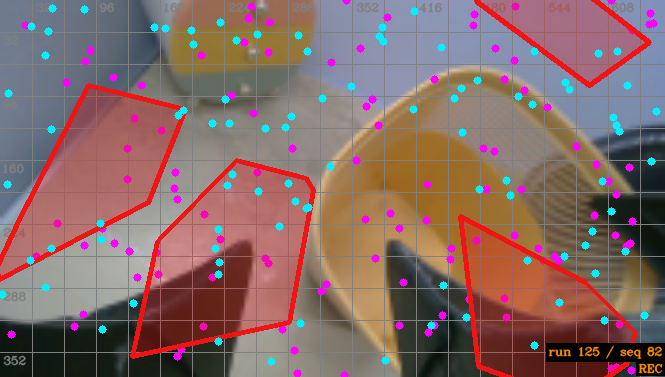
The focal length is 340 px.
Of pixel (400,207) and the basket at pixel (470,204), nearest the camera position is the basket at pixel (470,204).
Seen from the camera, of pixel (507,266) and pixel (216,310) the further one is pixel (507,266).
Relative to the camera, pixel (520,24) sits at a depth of 0.61 meters.
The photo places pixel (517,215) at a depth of 0.37 meters.
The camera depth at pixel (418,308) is 0.09 meters.
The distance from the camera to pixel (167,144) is 0.54 meters.
